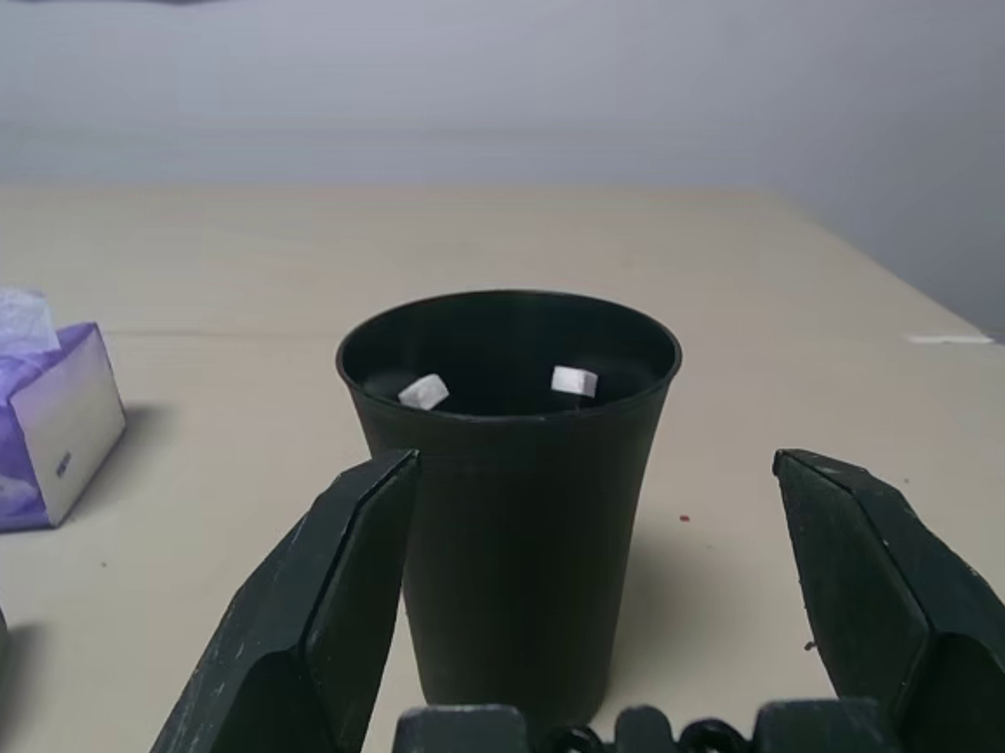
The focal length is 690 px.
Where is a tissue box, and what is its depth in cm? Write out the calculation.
Position in the image: (51, 407)
Edges: (52, 352), (52, 526)
Size in pixels = 526 - 352 = 174 px
Actual size ~ 7.8 cm
Distance = focal length * actual size / size in pixels = 690 * 7.8 / 174 = 30.9 cm
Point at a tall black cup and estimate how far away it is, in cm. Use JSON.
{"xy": [564, 494], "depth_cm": 16.4}
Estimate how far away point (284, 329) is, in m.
0.53
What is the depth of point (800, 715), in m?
0.06
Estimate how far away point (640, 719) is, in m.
0.06
